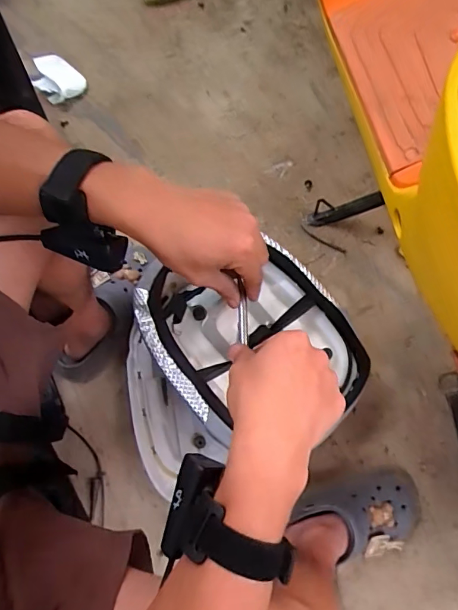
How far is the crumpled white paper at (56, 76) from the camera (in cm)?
87.8
